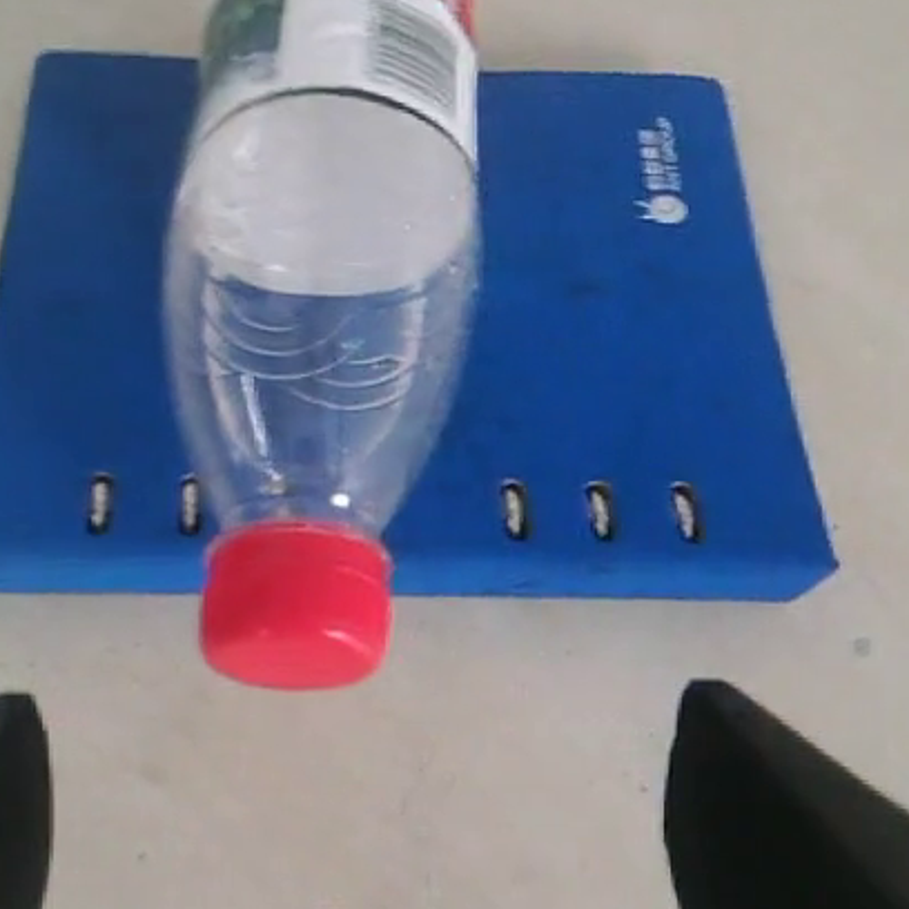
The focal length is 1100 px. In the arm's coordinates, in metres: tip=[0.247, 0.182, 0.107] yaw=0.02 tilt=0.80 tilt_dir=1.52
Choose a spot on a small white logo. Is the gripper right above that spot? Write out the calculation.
Small white logo: pixel (658, 177)
Where the gripper would land: (307, 875)
Offset right in the image ≈ 0.083 m
Offset up in the image ≈ 0.171 m
Image right, in the arm's axes = (cos(yaw), sin(yaw)) = (cos(0.02), sin(0.02)) = (1.000, 0.020)
Image up, in the arm's axes = (-sin(yaw), cos(yaw)) = (-0.020, 1.000)
Move = offset right * image right + offset up * image up = 0.083 * (1.000, 0.020) + 0.171 * (-0.020, 1.000) = (0.080, 0.173) m
New position = tip + move = (0.247, 0.182) + (0.080, 0.173) = (0.327, 0.355) m
Distance to move = sqrt(0.080^2 + 0.173^2) = 0.191 m
Lined up (within 0.02 m)? 0.191 >= 0.02, so no
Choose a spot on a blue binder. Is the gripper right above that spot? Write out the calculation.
Blue binder: pixel (587, 317)
Where the gripper would land: (307, 875)
Offset right in the image ≈ 0.061 m
Offset up in the image ≈ 0.125 m
Image right, in the arm's axes = (cos(yaw), sin(yaw)) = (cos(0.02), sin(0.02)) = (1.000, 0.020)
Image up, in the arm's axes = (-sin(yaw), cos(yaw)) = (-0.020, 1.000)
Move = offset right * image right + offset up * image up = 0.061 * (1.000, 0.020) + 0.125 * (-0.020, 1.000) = (0.058, 0.126) m
New position = tip + move = (0.247, 0.182) + (0.058, 0.126) = (0.305, 0.308) m
Distance to move = sqrt(0.058^2 + 0.126^2) = 0.139 m
Lined up (within 0.02 m)? 0.139 >= 0.02, so no
